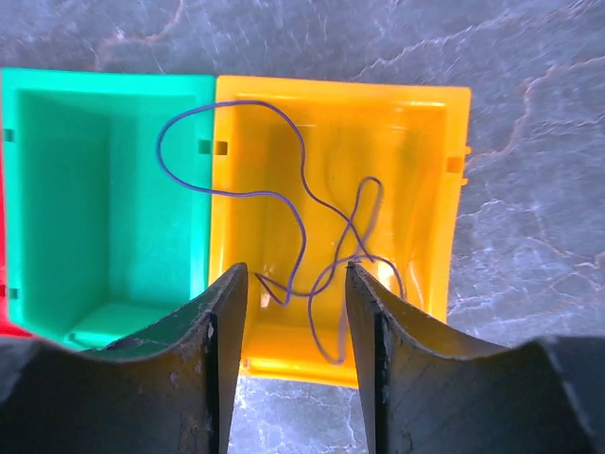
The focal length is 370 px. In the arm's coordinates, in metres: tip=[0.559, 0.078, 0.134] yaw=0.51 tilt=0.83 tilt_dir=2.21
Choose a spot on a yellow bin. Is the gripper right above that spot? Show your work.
Yellow bin: at (400, 134)
Spot straight below the gripper: (319, 243)
Gap right in the image ≈ 0.054 m
Gap up in the image ≈ 0.073 m
Image right, in the arm's axes = (cos(yaw), sin(yaw)) = (cos(0.51), sin(0.51)) = (0.873, 0.488)
Image up, in the arm's axes = (-sin(yaw), cos(yaw)) = (-0.488, 0.873)
Move = gap right × image right + gap up × image up = 0.054 × (0.873, 0.488) + 0.073 × (-0.488, 0.873) = (0.012, 0.090) m
Target = tip + move = (0.559, 0.078) + (0.012, 0.090) = (0.571, 0.168) m
Distance to move = √(0.012² + 0.090²) = 0.091 m
Lined up (within 0.02 m)? 0.091 ≥ 0.02, so no
